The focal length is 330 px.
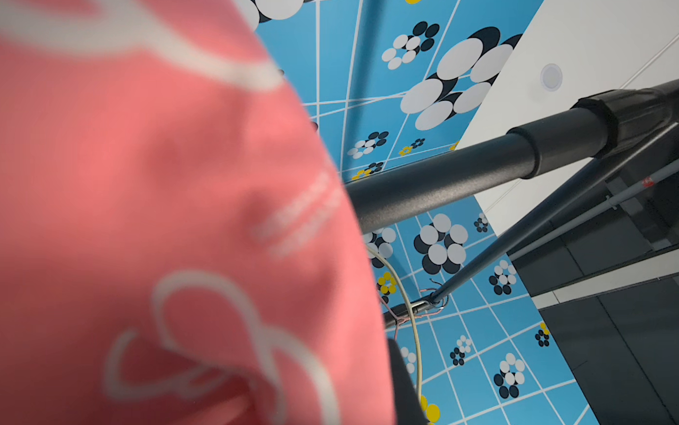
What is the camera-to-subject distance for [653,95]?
0.544 feet

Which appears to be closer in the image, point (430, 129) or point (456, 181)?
point (456, 181)

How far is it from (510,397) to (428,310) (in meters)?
0.236

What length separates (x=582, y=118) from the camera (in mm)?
159

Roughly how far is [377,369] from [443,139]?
809 millimetres

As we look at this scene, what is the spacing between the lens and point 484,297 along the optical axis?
2.535 ft

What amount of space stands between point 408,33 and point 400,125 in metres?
0.241

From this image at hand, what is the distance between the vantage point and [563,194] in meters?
0.297

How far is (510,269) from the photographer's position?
0.796 meters

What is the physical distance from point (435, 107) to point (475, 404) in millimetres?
574

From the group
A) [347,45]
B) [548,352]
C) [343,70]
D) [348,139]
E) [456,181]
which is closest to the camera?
[456,181]

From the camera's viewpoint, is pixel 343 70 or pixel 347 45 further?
pixel 343 70

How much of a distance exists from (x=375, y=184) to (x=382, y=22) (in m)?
0.372

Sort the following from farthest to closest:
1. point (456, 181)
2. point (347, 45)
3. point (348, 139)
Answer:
point (348, 139) > point (347, 45) > point (456, 181)

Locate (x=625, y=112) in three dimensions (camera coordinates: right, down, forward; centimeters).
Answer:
(14.9, -4.8, 15.7)

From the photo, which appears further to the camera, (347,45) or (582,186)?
(347,45)

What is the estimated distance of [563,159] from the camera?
0.518ft

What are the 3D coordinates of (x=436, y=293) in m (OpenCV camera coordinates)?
(0.193, 0.144, 0.657)

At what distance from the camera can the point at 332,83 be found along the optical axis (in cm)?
50.3

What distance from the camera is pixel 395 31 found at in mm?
447

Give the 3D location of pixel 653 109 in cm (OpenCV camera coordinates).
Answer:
(17.0, -5.2, 16.2)

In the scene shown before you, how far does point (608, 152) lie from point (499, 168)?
6.9 cm

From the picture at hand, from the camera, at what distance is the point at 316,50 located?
0.434 meters
